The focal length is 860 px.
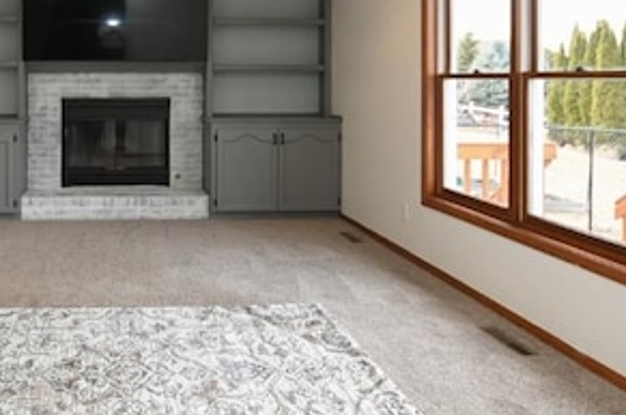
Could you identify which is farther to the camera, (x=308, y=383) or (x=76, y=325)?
(x=76, y=325)

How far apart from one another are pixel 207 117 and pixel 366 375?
501 cm

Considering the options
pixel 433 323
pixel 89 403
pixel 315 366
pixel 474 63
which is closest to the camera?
pixel 89 403

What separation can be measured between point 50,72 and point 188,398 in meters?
5.72

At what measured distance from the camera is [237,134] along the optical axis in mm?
8303

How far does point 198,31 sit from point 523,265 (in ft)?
15.3

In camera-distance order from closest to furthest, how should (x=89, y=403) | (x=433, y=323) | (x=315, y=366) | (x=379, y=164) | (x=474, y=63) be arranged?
(x=89, y=403) < (x=315, y=366) < (x=433, y=323) < (x=474, y=63) < (x=379, y=164)

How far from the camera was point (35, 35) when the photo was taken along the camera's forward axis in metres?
7.97

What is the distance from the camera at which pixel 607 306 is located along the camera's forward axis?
3985 mm

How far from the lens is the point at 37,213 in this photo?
7.89 metres

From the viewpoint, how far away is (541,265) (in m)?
4.57

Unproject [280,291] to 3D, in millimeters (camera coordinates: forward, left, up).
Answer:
(5354, 206, -521)

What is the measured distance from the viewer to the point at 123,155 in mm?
8600

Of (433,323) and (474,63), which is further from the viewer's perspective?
(474,63)

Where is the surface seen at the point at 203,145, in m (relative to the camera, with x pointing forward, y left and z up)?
(8.65, 1.11, 0.63)

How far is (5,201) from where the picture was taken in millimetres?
7831

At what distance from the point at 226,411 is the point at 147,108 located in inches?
227

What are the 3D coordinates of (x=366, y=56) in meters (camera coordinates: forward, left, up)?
(7.54, -0.44, 1.28)

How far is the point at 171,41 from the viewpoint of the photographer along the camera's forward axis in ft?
27.2

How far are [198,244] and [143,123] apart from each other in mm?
2203

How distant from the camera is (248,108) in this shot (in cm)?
881

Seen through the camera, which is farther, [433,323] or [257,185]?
[257,185]

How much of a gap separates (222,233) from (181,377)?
12.7 feet
